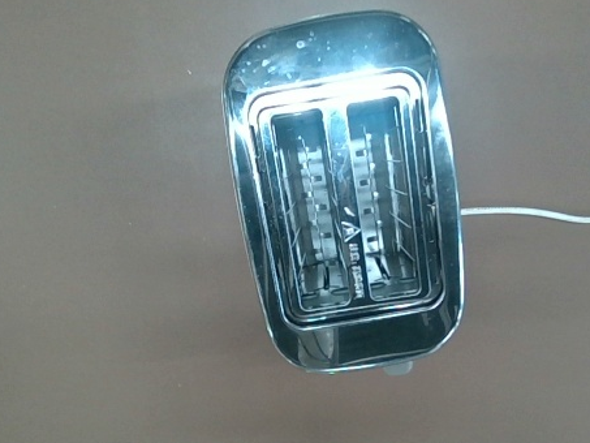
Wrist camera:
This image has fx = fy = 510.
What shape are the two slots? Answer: Long, narrow rectangles
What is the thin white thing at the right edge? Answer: It is a power cord.
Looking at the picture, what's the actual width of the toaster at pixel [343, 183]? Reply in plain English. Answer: Probably around 153 millimeters.
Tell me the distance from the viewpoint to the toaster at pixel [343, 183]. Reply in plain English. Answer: Depth: 356 millimeters.
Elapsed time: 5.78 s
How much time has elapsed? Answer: 5.78 s
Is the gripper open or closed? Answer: No gripper is visible in the photo, so it can't be told.
